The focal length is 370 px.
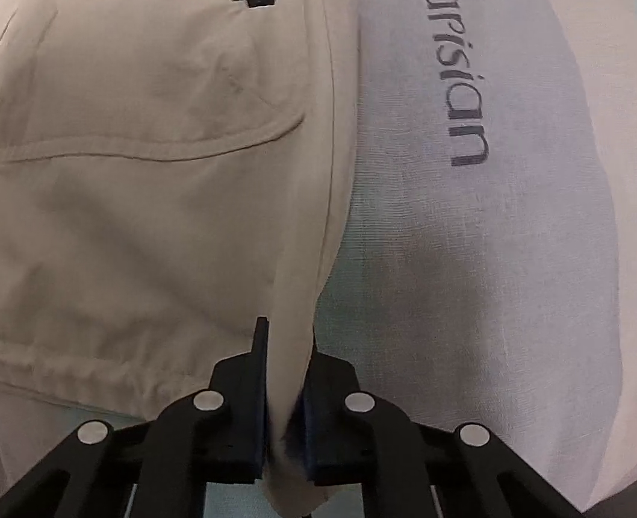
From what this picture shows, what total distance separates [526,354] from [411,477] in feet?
0.26

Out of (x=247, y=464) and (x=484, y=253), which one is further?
(x=484, y=253)

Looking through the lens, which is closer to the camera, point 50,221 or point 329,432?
point 329,432

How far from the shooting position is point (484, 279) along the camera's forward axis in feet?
0.38

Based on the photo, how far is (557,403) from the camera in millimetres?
108

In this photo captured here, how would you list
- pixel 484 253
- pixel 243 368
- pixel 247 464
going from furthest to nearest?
pixel 484 253
pixel 243 368
pixel 247 464

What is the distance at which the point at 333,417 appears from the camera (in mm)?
73

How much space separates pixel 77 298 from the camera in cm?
12.2

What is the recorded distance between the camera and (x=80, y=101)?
0.13 meters

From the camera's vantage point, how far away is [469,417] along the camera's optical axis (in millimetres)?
108

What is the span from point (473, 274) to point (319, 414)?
0.240ft

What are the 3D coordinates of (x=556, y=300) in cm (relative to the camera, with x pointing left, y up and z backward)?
(-8.8, -1.6, -11.5)

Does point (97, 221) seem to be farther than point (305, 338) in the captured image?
Yes

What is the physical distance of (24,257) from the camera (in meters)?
0.12

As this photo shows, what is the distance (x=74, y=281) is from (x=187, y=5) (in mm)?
133

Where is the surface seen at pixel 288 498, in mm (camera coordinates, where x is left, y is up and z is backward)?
(7, -67, -88)

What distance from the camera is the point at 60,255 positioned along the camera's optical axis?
12.3 cm

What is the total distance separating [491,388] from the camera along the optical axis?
110 mm

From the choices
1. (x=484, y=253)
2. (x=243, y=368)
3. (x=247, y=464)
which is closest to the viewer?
(x=247, y=464)

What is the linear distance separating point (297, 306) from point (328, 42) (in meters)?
0.09

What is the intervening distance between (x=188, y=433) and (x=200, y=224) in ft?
0.24

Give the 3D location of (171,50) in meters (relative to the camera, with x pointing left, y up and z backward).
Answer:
(0.061, 0.089, -0.131)

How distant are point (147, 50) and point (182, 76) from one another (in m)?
0.03
